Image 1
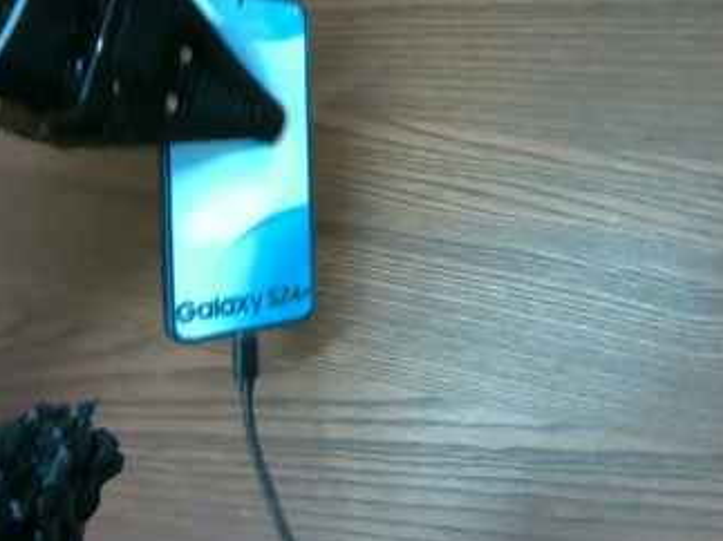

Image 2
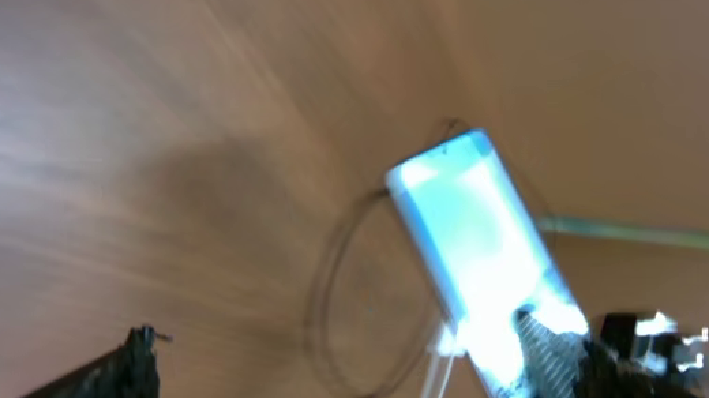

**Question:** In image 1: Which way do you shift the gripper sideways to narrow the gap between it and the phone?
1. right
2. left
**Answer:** 2

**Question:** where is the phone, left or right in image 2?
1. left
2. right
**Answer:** 2

